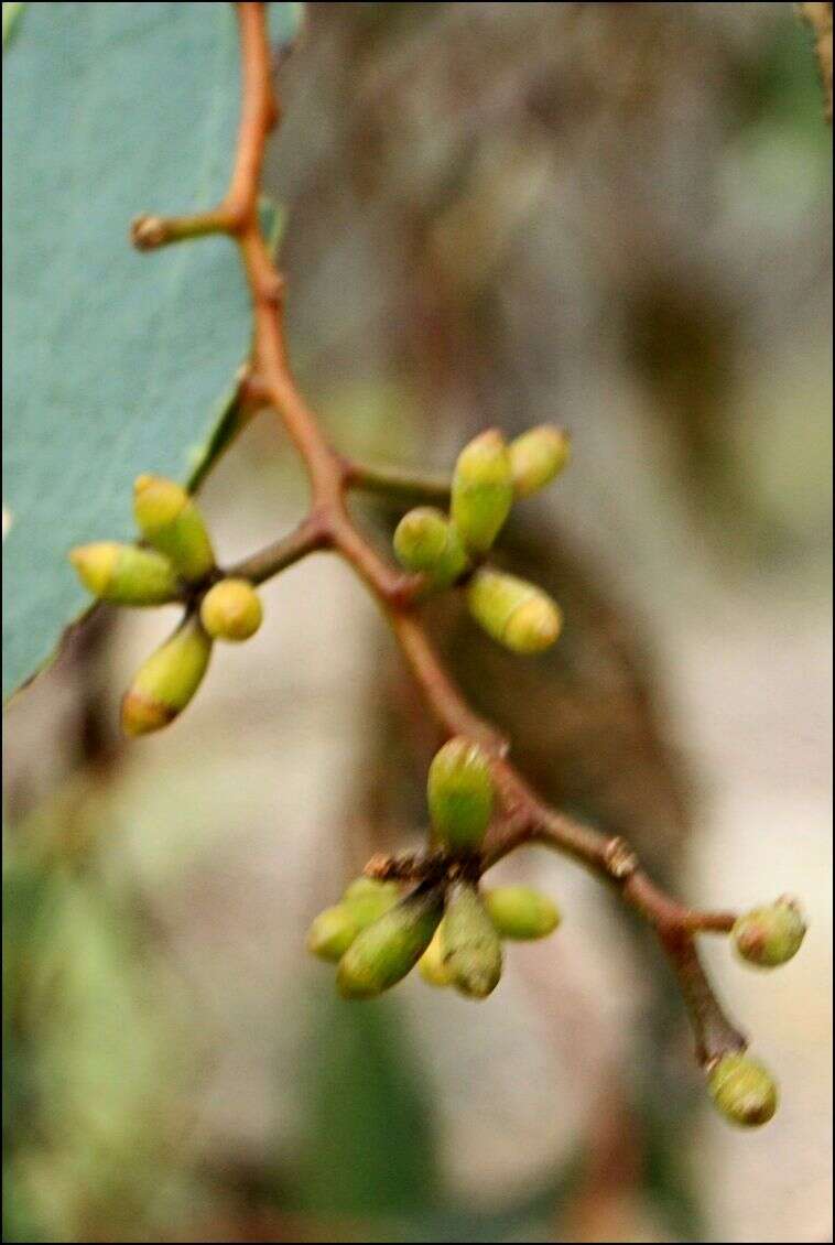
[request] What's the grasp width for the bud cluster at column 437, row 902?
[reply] 0.6 in
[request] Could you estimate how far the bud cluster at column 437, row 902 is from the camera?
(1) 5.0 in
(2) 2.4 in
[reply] 1
